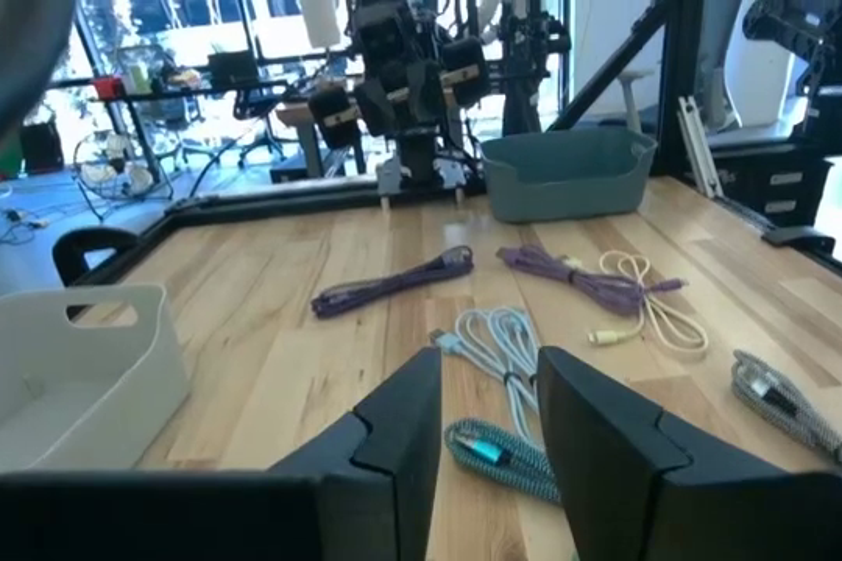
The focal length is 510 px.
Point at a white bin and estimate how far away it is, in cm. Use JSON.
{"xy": [66, 391], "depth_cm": 39.0}
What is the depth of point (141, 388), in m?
0.316
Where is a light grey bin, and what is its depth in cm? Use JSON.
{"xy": [548, 192], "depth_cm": 59.8}
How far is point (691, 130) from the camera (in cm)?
67.2
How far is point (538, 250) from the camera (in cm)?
51.8
